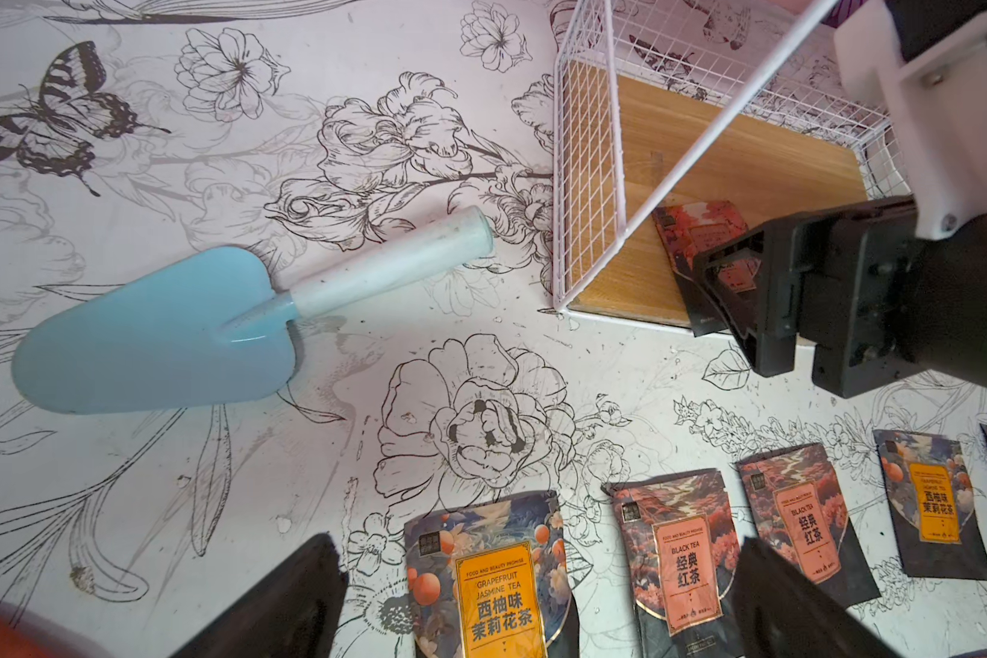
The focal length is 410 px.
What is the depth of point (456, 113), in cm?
27.2
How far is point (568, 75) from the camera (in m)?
0.30
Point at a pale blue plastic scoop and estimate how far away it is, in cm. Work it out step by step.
Position in the image: (182, 340)
Edge pixels: (243, 249), (266, 395)
Apparent size = √((266 − 243)² + (395 − 249)²) = 148 px
Physical size ≈ 7.0 cm
Distance = focal length × physical size / apparent size = 410 × 7.0 / 148 = 19.4 cm
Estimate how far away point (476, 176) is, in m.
0.26
